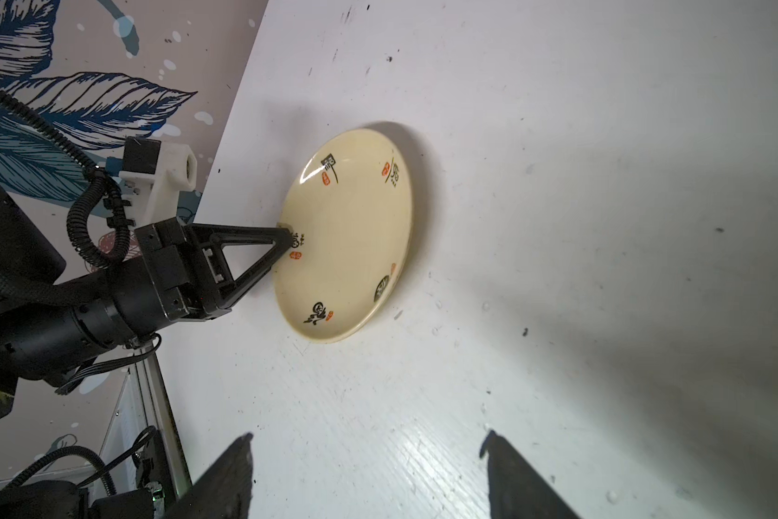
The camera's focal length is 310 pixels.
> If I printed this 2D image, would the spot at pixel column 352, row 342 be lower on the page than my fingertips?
No.
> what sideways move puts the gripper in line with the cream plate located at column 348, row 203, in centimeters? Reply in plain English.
Measured left/right from the fingertips, the cream plate sits 1.4cm to the left.
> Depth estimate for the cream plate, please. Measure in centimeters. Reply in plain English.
In camera coordinates, the cream plate has a depth of 24.8cm.
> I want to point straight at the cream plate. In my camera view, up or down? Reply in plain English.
Per the wrist feed, pointing the jaws at the cream plate needs a move up.
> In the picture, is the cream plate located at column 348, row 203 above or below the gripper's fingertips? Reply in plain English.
The cream plate located at column 348, row 203 appears above the gripper's fingertips in the picture.
